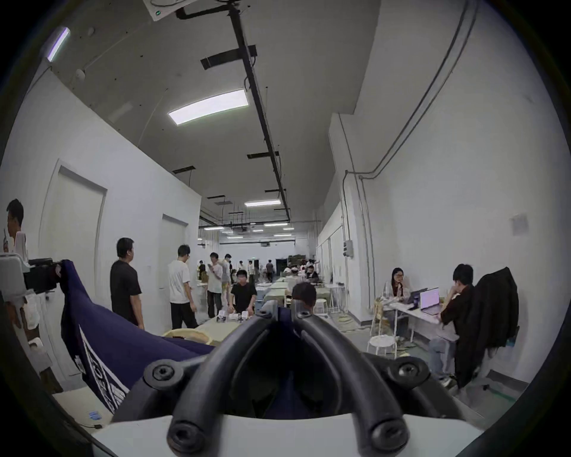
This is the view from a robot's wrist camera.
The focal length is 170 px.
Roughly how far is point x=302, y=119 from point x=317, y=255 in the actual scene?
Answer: 5.4 m
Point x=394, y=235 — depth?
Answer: 2.8 m
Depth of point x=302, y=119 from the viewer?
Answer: 4.3 m
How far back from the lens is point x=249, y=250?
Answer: 7.4 m
